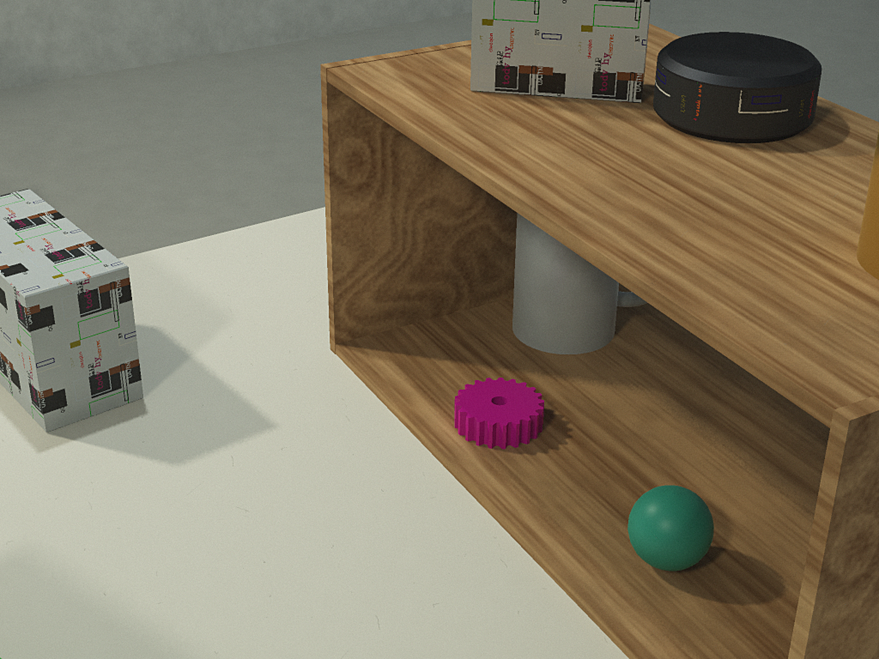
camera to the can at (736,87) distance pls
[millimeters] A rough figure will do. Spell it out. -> Six hundred seventy-two millimetres.
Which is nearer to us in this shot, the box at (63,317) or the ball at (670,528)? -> The ball.
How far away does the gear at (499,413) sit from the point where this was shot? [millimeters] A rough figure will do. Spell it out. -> Seven hundred seventy-eight millimetres.
